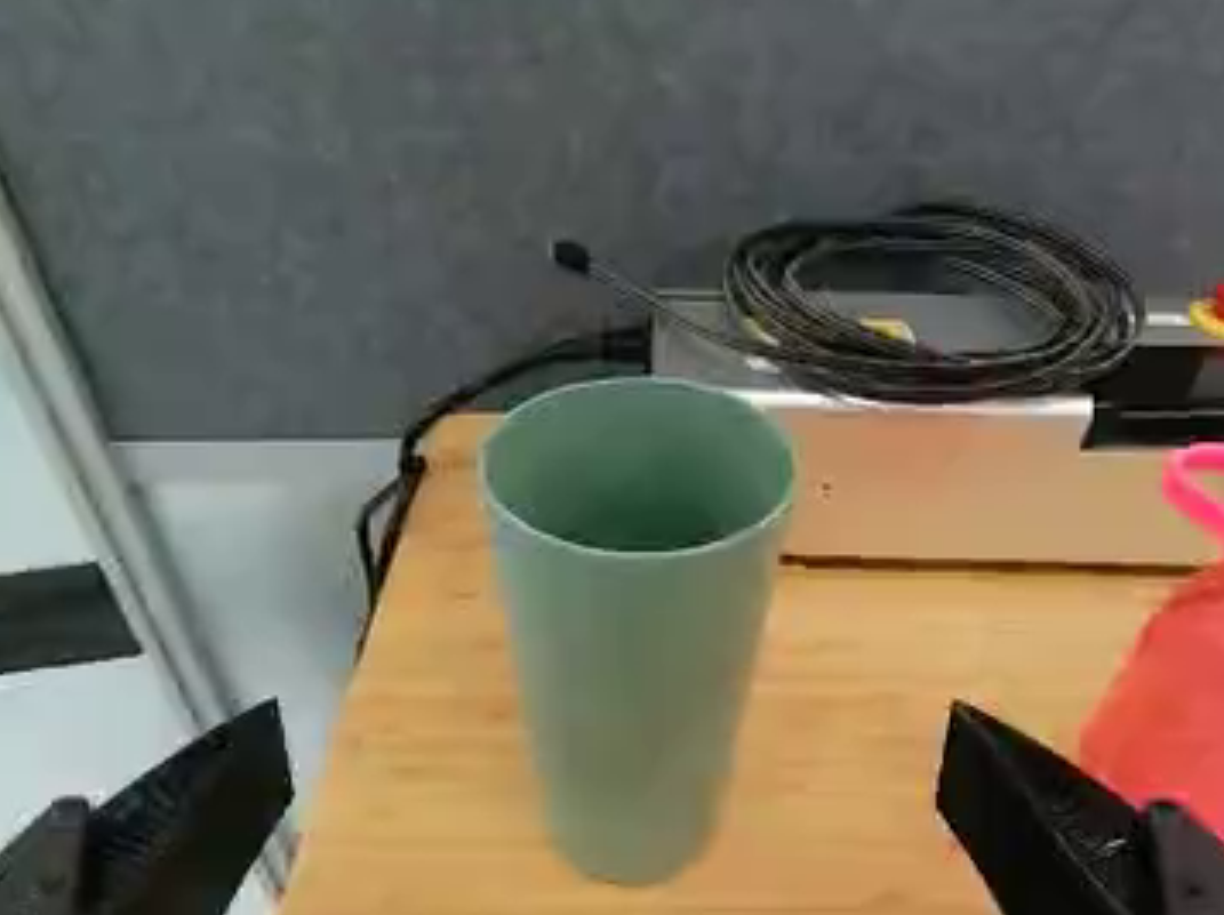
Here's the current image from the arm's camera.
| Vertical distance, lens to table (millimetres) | 286 |
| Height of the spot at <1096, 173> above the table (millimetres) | 150 |
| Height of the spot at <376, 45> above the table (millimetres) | 216 |
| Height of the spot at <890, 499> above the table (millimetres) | 49 |
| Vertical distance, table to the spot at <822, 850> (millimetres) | 0 |
